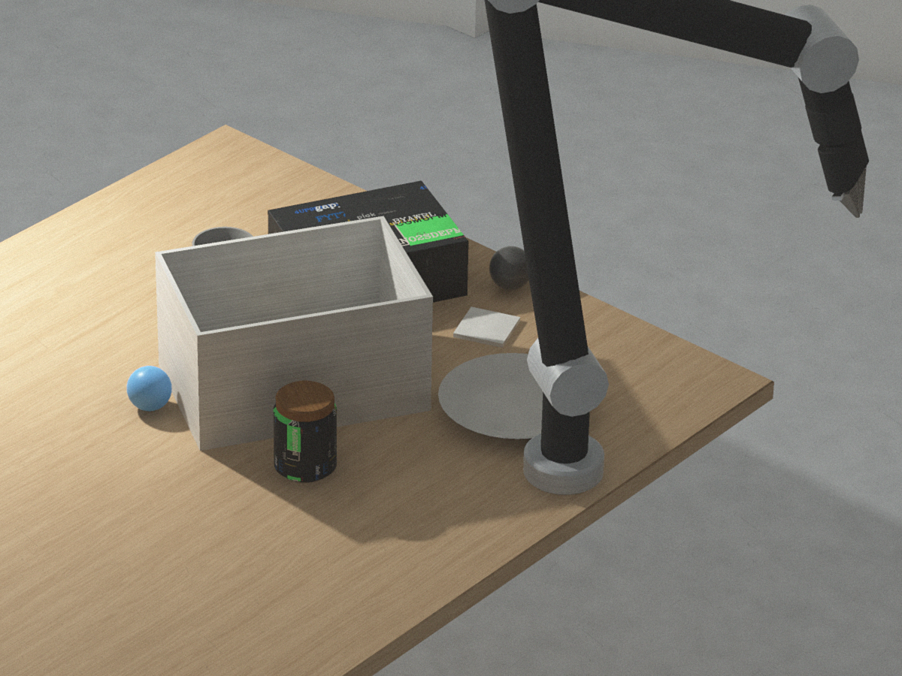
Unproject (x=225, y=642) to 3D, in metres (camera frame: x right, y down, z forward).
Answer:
(-0.258, 0.349, 4.090)

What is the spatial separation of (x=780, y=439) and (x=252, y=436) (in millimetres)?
1662

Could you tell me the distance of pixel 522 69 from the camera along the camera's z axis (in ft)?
13.17

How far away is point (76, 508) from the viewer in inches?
169.39

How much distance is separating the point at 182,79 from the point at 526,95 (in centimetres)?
290.4

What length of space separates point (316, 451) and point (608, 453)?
369 millimetres

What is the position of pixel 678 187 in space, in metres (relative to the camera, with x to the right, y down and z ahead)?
(0.417, -0.277, 6.558)

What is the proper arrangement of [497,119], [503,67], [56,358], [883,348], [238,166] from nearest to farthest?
[503,67] → [56,358] → [238,166] → [883,348] → [497,119]

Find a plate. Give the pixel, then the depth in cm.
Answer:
(494, 396), 451.2 cm

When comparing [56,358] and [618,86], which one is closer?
[56,358]

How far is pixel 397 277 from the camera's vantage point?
14.826ft

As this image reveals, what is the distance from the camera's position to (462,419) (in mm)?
4448

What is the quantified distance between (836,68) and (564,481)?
23.64 inches

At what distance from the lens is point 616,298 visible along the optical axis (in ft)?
20.46

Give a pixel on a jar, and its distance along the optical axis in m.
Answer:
[305,431], 4.308 m

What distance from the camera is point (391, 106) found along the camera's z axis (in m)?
6.79

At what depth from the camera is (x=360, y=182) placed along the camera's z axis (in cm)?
655.4

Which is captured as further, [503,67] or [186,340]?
[186,340]

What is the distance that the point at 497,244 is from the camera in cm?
638.0
